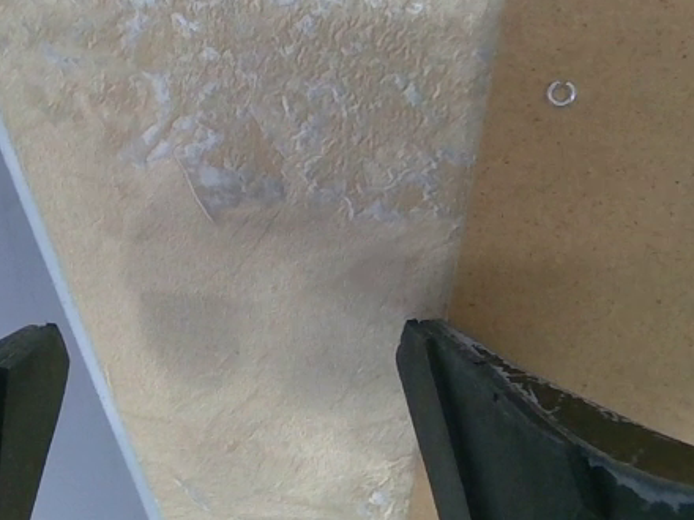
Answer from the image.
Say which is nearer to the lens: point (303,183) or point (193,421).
Point (303,183)

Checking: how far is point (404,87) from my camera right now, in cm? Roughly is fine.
13 cm

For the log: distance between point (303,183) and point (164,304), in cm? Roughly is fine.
5 cm

